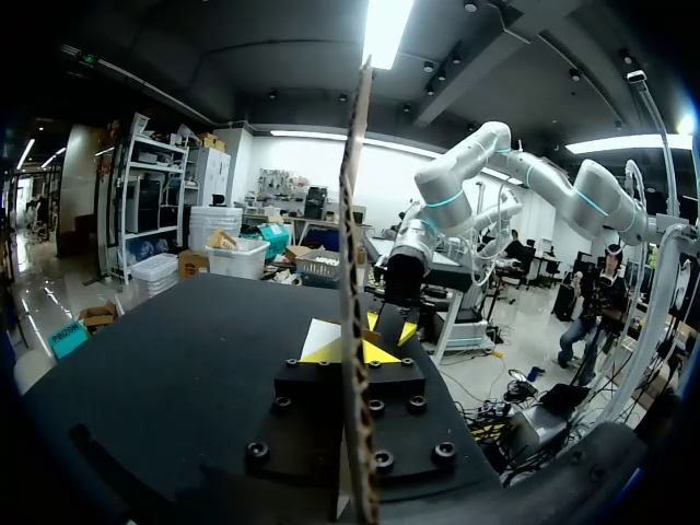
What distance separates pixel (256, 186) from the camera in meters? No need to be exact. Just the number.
4.8
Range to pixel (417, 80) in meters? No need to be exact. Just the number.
2.8
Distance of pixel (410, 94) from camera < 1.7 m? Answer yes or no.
No.
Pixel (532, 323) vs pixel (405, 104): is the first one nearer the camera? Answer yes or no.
Yes.
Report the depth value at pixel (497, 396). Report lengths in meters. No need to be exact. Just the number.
1.1
